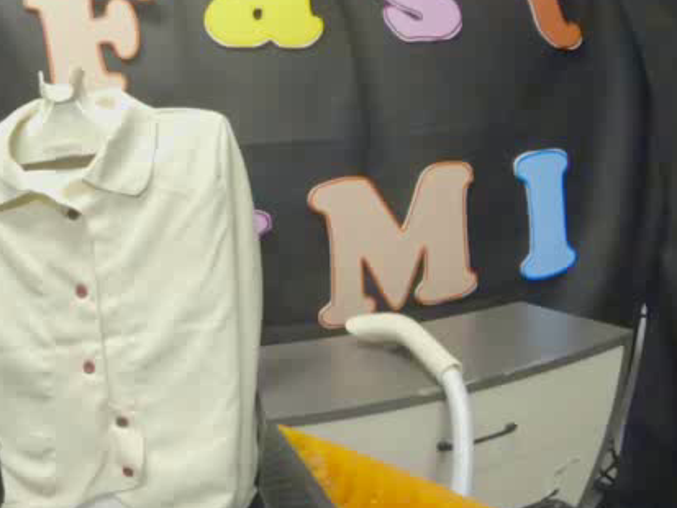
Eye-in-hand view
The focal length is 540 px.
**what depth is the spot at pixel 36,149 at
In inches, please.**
Close to 21.8 in.

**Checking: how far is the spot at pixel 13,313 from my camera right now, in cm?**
Somewhere near 52.9 cm.

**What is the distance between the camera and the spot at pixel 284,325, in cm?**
It's roughly 99.6 cm from the lens.

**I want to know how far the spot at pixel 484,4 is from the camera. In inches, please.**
Approximately 42.1 in.

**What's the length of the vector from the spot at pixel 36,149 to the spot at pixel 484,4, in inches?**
Estimated: 39.8 in.

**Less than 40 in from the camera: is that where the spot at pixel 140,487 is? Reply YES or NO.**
YES

